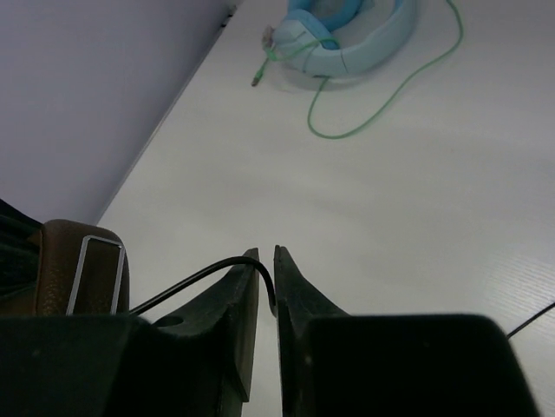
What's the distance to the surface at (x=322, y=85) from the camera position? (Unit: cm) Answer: Depth: 52.3 cm.
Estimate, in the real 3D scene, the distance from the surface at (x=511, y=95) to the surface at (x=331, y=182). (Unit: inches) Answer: approx 8.7 in
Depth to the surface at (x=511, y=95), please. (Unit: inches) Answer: 14.8 in, roughly.
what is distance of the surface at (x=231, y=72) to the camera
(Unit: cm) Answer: About 65.6 cm.
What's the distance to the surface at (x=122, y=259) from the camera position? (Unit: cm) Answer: Close to 14.5 cm.
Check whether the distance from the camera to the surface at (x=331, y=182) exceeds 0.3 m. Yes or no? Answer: yes
